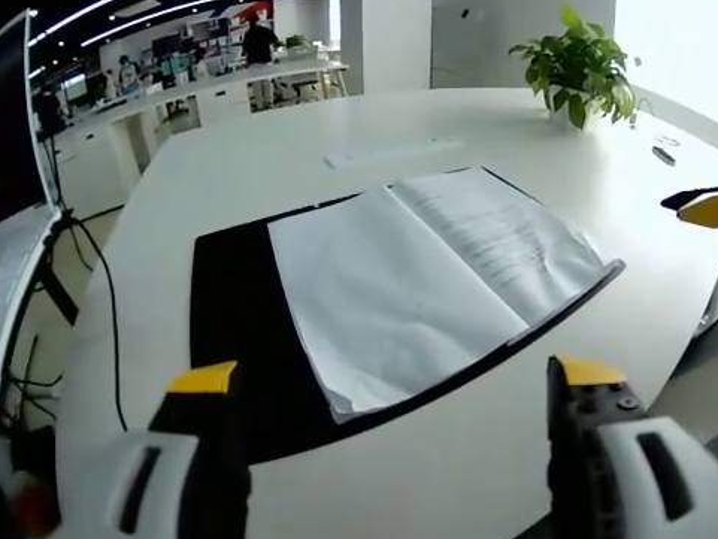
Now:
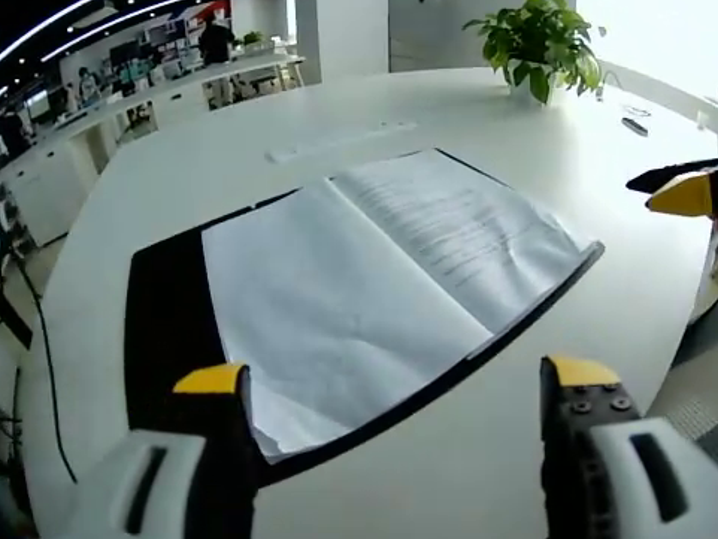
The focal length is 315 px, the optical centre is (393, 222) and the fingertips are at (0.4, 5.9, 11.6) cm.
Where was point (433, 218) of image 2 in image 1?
[481, 228]
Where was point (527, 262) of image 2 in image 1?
[559, 271]
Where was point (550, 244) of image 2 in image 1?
[578, 258]
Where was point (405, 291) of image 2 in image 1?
[458, 287]
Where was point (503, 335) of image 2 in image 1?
[537, 328]
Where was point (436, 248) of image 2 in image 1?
[484, 254]
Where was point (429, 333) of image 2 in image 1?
[478, 321]
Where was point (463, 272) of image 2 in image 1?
[506, 275]
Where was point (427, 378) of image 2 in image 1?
[475, 357]
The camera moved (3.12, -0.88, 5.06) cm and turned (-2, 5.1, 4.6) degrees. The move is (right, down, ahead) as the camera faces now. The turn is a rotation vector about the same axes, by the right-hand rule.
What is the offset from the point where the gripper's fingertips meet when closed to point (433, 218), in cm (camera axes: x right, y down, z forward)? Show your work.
In image 1: (481, 228)
Lens distortion: too large to triangulate
Depth: about 33.8 cm
Right of the camera = (x - centre x) * depth / focal length = (433 - 393) * 33.8 / 315 = 4.3 cm
Down from the camera = (y - centre y) * depth / focal length = (218 - 222) * 33.8 / 315 = -0.4 cm
Offset = (right, down, depth) - fingertips = (4.3, -0.4, 33.8) - (0.4, 5.9, 11.6) = (3.9, -6.3, 22.2) cm
Between the fingers? no
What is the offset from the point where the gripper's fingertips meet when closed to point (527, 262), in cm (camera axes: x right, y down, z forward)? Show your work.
In image 1: (559, 271)
Lens distortion: too large to triangulate
Depth: about 27.7 cm
Right of the camera: about 12.6 cm
Down from the camera: about 3.8 cm
Offset = (right, down, depth) - fingertips = (12.6, 3.8, 27.7) - (0.4, 5.9, 11.6) = (12.2, -2.1, 16.1) cm
Between the fingers? no
